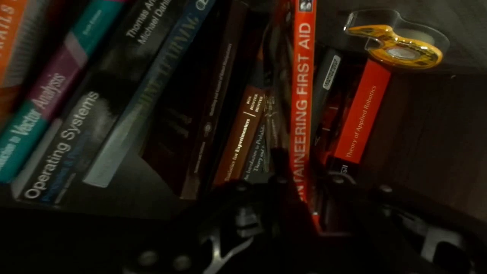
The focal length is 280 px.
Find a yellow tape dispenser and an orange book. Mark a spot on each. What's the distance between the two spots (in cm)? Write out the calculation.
Yellow tape dispenser: pixel (406, 44), depth ≈ 24.0 cm
Orange book: pixel (303, 118), depth ≈ 13.9 cm
Gap across the image ≈ 13.0 cm
Depth gap = 24.0 - 13.9 = 10.1 cm
Total distance = √(gap across the image² + depth gap²) = √(13.0² + 10.1²) = 16.5 cm
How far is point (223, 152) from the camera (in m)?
0.317
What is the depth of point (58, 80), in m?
0.221
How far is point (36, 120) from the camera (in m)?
0.219
